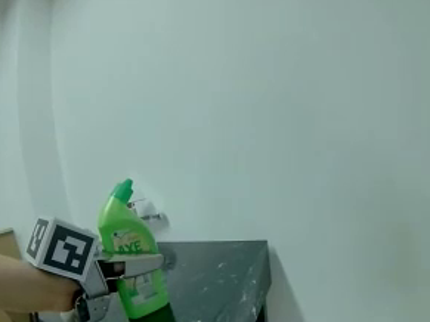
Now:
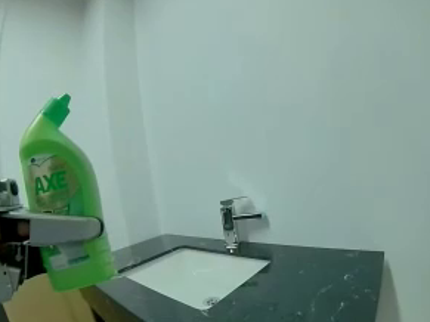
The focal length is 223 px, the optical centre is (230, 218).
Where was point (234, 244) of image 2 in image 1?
hidden
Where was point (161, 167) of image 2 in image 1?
[72, 171]
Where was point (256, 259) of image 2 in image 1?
hidden
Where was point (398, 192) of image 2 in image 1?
[276, 184]
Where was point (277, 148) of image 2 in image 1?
[169, 148]
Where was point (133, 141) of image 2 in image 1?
[45, 145]
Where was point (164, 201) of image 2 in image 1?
[77, 204]
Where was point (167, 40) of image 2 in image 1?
[79, 45]
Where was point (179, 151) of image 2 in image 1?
[87, 154]
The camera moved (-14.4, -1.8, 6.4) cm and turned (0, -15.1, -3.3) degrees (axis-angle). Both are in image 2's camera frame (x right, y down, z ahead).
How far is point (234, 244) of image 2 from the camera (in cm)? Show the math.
In image 1: hidden, so can't triangulate
Estimated depth ≈ 80.0 cm
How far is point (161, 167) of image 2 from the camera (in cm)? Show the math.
In image 1: (72, 171)
Lens distortion: too large to triangulate
Estimated depth ≈ 103.7 cm
